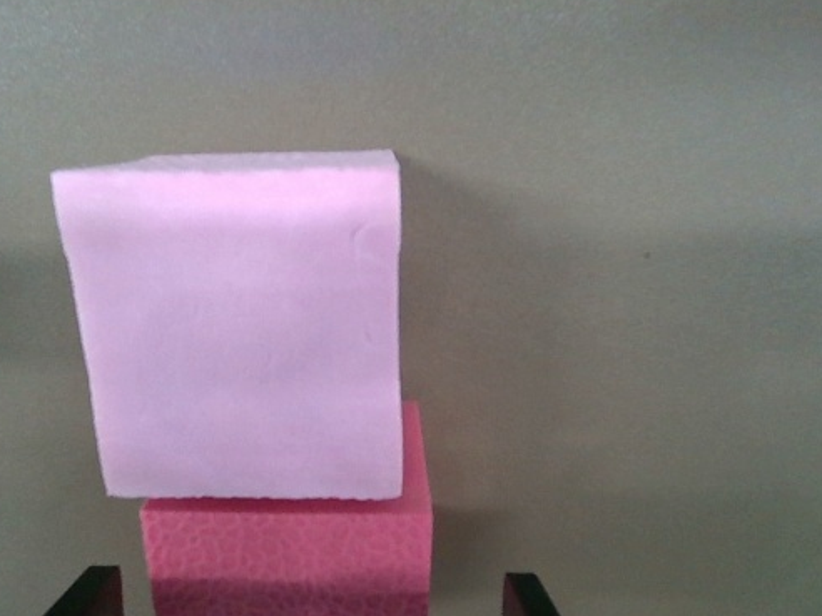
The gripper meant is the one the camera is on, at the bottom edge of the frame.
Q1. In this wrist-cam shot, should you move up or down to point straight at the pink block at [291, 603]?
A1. up

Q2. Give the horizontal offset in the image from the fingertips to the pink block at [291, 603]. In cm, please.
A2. left 0.3cm

